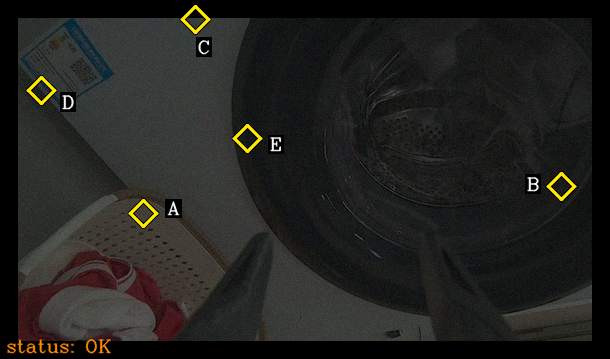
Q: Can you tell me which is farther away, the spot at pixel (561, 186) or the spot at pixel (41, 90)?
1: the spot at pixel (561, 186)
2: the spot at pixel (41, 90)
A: 2: the spot at pixel (41, 90)
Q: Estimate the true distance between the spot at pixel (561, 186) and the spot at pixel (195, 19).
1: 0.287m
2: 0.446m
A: 2: 0.446m
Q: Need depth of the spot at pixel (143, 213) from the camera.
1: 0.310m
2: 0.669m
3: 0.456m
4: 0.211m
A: 3: 0.456m
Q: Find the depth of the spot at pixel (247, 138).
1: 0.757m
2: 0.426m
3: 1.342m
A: 2: 0.426m
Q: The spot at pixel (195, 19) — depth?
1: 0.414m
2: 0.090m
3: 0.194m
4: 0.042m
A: 1: 0.414m
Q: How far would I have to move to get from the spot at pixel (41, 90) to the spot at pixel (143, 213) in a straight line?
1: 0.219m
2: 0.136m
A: 1: 0.219m
